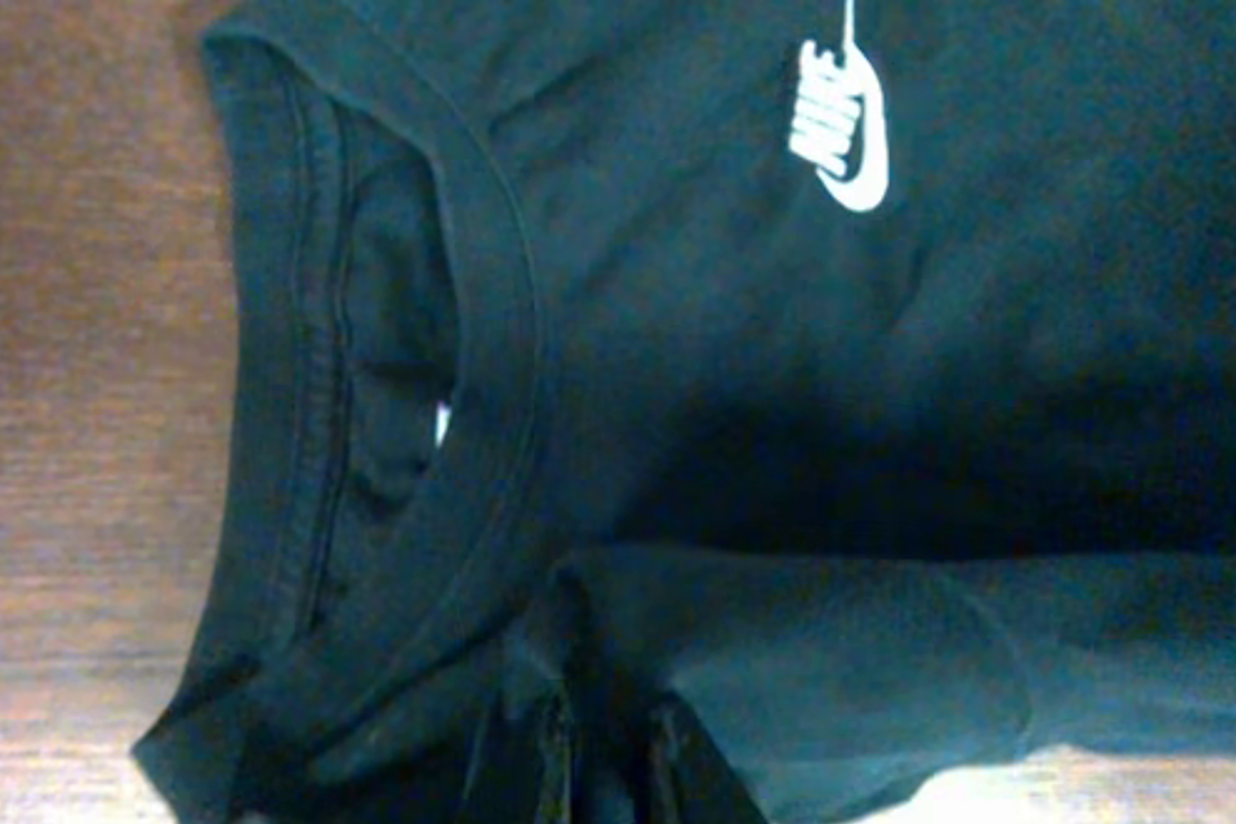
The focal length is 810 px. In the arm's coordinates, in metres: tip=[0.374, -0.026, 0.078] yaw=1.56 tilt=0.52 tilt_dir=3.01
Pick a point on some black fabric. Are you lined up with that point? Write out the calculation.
Black fabric: at (900, 495)
Spot straight below the gripper: (585, 623)
Error right in the image ≈ 0.074 m
Error up in the image ≈ 0.029 m
Image right, in the arm's axes = (cos(yaw), sin(yaw)) = (cos(1.56), sin(1.56)) = (0.011, 1.000)
Image up, in the arm's axes = (-sin(yaw), cos(yaw)) = (-1.000, 0.011)
Move = error right × image right + error up × image up = 0.074 × (0.011, 1.000) + 0.029 × (-1.000, 0.011) = (-0.028, 0.074) m
Target = tip + move = (0.374, -0.026) + (-0.028, 0.074) = (0.346, 0.048) m
Length of the move = √((-0.028)² + 0.074²) = 0.079 m
Lined up (within 0.02 m)? 0.079 ≥ 0.02, so no
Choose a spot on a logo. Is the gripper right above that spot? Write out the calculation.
Logo: at (840, 113)
Spot straight below the gripper: (585, 623)
Error right in the image ≈ 0.058 m
Error up in the image ≈ 0.118 m
Image right, in the arm's axes = (cos(yaw), sin(yaw)) = (cos(1.56), sin(1.56)) = (0.011, 1.000)
Image up, in the arm's axes = (-sin(yaw), cos(yaw)) = (-1.000, 0.011)
Move = error right × image right + error up × image up = 0.058 × (0.011, 1.000) + 0.118 × (-1.000, 0.011) = (-0.117, 0.059) m
Target = tip + move = (0.374, -0.026) + (-0.117, 0.059) = (0.257, 0.033) m
Length of the move = √((-0.117)² + 0.059²) = 0.131 m
Lined up (within 0.02 m)? 0.131 ≥ 0.02, so no
